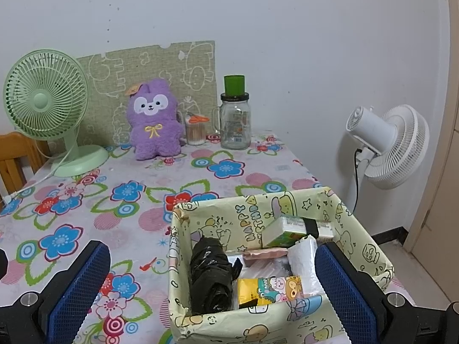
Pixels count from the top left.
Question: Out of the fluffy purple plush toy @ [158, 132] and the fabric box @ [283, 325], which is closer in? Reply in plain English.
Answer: Of the fluffy purple plush toy @ [158, 132] and the fabric box @ [283, 325], the lower depth value goes to the fabric box.

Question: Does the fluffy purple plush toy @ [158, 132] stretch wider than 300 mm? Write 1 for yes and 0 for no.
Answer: 0

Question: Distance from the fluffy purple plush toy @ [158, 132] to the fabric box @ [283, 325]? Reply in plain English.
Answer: Measured point to point, the fabric box @ [283, 325] and the fluffy purple plush toy @ [158, 132] are 54.7 cm apart.

